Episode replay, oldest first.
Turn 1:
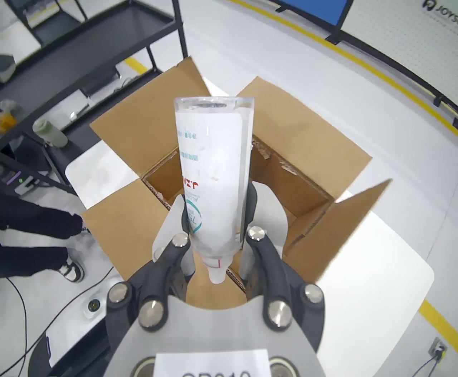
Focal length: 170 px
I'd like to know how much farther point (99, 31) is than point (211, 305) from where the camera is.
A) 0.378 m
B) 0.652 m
A
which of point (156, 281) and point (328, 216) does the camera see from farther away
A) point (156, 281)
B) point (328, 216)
B
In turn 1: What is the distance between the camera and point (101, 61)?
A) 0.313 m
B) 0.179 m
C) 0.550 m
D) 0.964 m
C
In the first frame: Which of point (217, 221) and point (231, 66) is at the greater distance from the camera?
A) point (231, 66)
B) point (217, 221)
A
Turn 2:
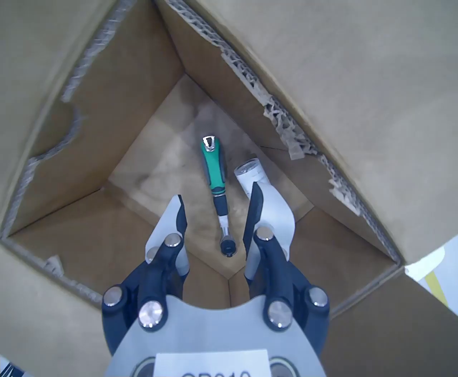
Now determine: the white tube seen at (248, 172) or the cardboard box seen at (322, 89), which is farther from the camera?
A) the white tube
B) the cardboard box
A
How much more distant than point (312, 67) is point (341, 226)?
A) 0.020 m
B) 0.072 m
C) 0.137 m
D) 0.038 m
C
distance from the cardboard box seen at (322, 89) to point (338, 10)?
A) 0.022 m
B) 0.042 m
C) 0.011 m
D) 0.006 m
B
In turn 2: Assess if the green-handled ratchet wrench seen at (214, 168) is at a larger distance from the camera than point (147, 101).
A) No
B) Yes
B
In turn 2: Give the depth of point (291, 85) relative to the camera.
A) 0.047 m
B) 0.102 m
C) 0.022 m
B
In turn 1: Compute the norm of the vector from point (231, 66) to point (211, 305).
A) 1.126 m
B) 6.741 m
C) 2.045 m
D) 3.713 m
C
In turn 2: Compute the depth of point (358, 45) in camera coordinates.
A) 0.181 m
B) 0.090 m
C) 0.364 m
B
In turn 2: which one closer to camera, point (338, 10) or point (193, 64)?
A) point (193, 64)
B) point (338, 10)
B
